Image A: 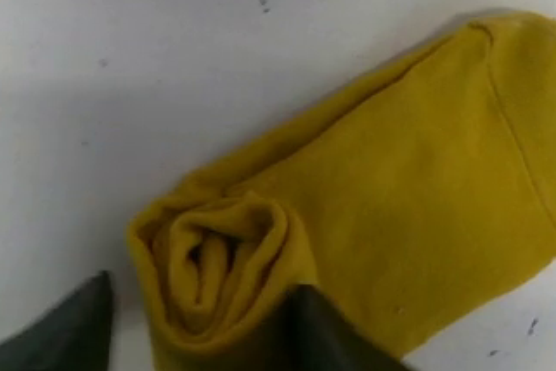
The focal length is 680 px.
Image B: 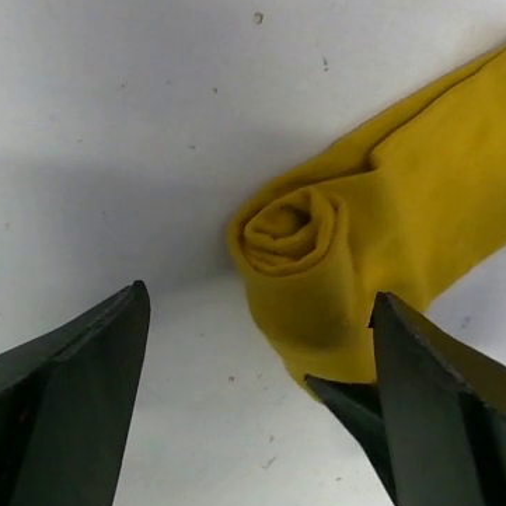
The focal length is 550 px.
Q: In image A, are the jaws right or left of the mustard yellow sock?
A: left
